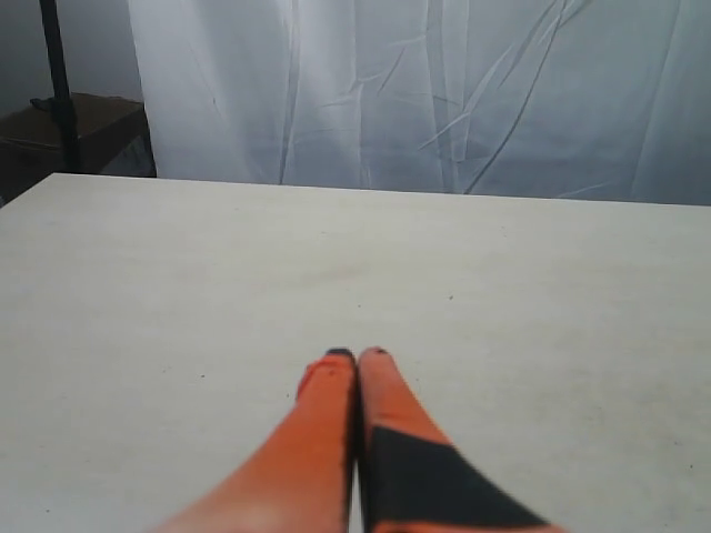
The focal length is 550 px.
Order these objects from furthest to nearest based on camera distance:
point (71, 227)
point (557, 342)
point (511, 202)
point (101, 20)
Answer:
point (101, 20) > point (511, 202) > point (71, 227) > point (557, 342)

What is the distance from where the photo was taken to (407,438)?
0.08 metres

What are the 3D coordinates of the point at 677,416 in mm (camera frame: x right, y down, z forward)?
(216, 117, 369)

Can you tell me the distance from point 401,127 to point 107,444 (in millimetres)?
590

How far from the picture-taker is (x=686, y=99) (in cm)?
75.4

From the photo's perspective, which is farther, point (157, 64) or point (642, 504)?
point (157, 64)

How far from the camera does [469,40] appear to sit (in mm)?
740

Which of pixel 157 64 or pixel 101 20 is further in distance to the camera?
pixel 101 20

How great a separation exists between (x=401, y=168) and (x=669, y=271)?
40.1 cm

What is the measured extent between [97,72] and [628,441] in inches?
36.74

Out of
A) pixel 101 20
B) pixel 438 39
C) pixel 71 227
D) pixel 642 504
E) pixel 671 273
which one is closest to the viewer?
pixel 642 504

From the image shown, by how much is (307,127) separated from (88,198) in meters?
0.31

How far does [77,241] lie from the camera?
1.867ft

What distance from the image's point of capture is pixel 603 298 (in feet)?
1.62

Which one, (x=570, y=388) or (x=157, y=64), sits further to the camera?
(x=157, y=64)

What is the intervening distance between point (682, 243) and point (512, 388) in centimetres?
33.1

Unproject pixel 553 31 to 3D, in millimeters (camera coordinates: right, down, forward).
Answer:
(263, -277, 726)

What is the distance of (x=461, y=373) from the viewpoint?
0.40 metres

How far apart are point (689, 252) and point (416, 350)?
0.35m

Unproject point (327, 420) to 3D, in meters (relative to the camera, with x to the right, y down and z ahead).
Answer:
(-0.004, 0.028, 0.085)

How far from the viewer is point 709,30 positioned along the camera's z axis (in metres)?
0.71

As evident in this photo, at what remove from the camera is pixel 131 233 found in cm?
58.6

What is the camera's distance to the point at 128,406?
1.215 ft
